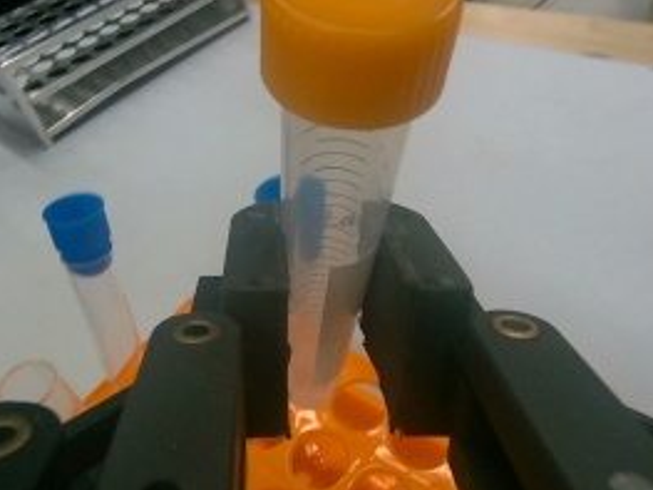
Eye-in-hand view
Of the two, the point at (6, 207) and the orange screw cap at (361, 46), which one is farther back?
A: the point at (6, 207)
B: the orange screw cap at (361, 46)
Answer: A
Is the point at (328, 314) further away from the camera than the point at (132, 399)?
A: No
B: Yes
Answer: B
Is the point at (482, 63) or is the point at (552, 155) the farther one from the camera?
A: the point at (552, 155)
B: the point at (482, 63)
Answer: B
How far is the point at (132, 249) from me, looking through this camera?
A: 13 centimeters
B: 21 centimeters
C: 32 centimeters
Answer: C
